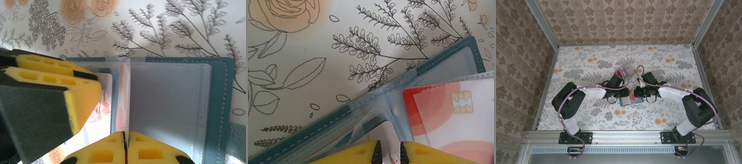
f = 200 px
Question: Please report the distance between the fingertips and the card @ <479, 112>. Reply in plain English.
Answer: The card @ <479, 112> is located 4.4 cm from the end effector's fingertips.

